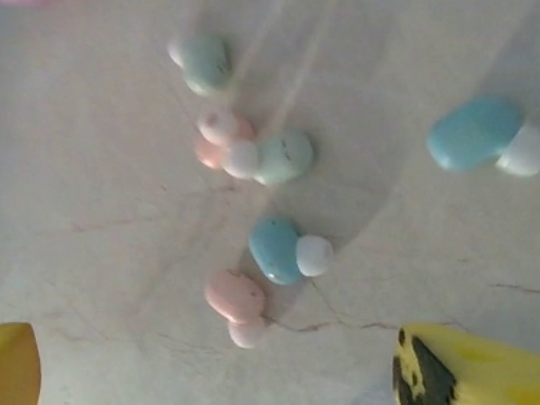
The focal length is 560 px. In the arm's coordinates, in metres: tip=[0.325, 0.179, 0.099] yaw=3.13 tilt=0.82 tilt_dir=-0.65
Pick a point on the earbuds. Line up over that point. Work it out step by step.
Earbuds: pixel (282, 156)
Spot straight below the gripper: (415, 262)
Gap right in the picture ≈ -0.038 m
Gap up in the picture ≈ 0.030 m
Picture right, in the arm's axes = (cos(yaw), sin(yaw)) = (cos(3.13), sin(3.13)) = (-1.000, 0.012)
Picture up, in the arm's axes = (-sin(yaw), cos(yaw)) = (-0.012, -1.000)
Move = gap right * picture right + gap up * picture up = -0.038 * (-1.000, 0.012) + 0.030 * (-0.012, -1.000) = (0.038, -0.030) m
Target = tip + move = (0.325, 0.179) + (0.038, -0.030) = (0.363, 0.149) m
Distance to move = sqrt(0.038^2 + (-0.030)^2) = 0.048 m
Lined up to begin with (within 0.02 m)? 0.048 >= 0.02, so no
